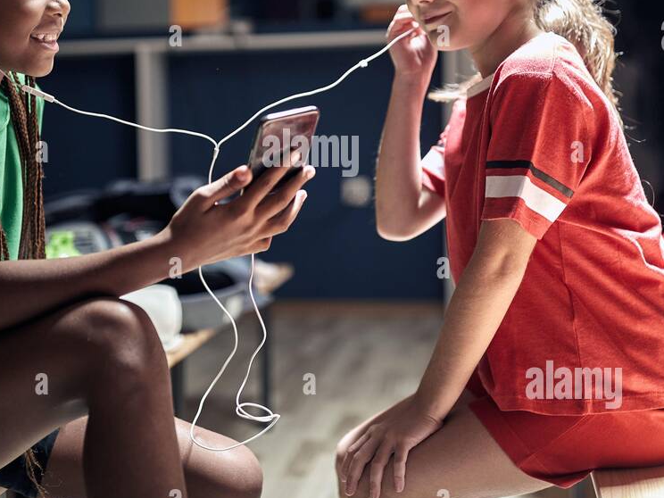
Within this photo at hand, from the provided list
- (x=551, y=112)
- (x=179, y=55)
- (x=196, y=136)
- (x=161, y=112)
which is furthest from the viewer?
(x=179, y=55)

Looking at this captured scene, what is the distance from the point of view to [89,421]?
2.50 ft

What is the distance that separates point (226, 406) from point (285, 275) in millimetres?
1177

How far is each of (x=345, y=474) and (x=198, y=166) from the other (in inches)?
20.1

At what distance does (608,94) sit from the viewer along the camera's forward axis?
0.97 metres

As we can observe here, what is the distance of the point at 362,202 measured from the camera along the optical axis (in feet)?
7.91

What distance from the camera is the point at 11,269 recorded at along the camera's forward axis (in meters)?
0.73

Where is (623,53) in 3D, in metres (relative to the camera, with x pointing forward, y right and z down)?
(1.01, 0.31, -0.21)

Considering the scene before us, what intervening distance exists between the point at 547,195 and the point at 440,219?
0.26m

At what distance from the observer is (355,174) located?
256 cm

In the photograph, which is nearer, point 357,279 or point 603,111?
point 603,111

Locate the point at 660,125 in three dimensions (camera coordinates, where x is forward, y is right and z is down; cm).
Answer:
(103, 36, -14)

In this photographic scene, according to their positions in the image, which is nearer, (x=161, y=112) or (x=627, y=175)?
(x=627, y=175)

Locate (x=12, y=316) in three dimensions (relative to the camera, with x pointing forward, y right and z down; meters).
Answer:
(0.74, -0.25, 0.05)

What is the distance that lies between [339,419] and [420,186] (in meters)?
0.90

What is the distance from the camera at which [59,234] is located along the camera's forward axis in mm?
1741

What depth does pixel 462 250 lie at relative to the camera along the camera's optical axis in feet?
3.05

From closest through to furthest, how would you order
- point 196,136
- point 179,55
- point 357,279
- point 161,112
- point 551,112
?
point 551,112, point 196,136, point 161,112, point 179,55, point 357,279

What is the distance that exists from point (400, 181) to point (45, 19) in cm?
41

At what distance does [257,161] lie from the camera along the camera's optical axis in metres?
0.76

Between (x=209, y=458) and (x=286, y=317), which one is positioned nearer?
(x=209, y=458)

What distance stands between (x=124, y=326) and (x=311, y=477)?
867 millimetres

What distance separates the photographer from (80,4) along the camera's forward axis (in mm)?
4681
